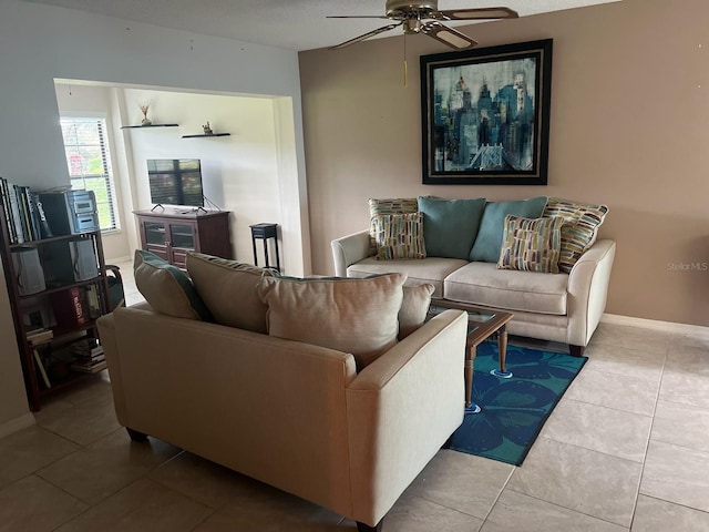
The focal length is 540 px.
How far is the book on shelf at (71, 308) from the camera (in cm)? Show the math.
Endpoints: (63, 289), (75, 329)
Real span ≈ 25.8 cm
Span in the image = sqrt((75 - 63)^2 + (329 - 289)^2) = 42 px
Distance from the camera = focal length * real span / span in the image = 540 * 25.8 / 42 = 331.7 cm
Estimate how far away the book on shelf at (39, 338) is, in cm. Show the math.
Endpoints: (26, 339), (53, 333)
Real span ≈ 15.8 cm
Span in the image = sqrt((53 - 26)^2 + (339 - 333)^2) = 28 px
Distance from the camera = focal length * real span / span in the image = 540 * 15.8 / 28 = 304.7 cm
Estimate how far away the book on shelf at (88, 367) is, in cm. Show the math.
Endpoints: (71, 368), (106, 364)
Real span ≈ 22.0 cm
Span in the image = sqrt((106 - 71)^2 + (368 - 364)^2) = 35 px
Distance from the camera = focal length * real span / span in the image = 540 * 22.0 / 35 = 339.4 cm
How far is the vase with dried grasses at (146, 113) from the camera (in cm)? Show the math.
Endpoints: (144, 104), (146, 126)
Real span ≈ 26.7 cm
Span in the image = sqrt((146 - 144)^2 + (126 - 104)^2) = 22 px
Distance from the camera = focal length * real span / span in the image = 540 * 26.7 / 22 = 655.4 cm
